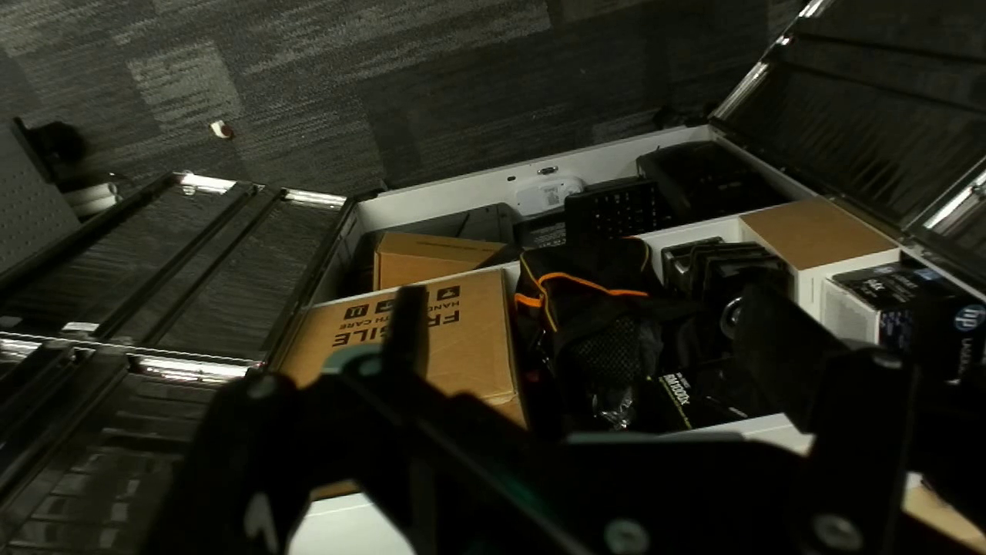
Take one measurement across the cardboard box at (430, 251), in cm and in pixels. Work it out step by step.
True span ≈ 19.8 cm
Opposite edges: (374, 263), (483, 241)
Apparent span = √((483 - 374)² + (263 - 241)²) = 111 px
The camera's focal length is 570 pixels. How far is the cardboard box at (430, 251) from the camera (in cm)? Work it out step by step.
Distance = focal length · true span / apparent span = 570 · 19.8 / 111 = 101.7 cm
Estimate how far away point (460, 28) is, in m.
1.21
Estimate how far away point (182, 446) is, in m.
0.60
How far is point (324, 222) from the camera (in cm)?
114.7
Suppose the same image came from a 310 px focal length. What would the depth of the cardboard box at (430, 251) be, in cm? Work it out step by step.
Distance = focal length · true span / apparent span = 310 · 19.8 / 111 = 55.3 cm
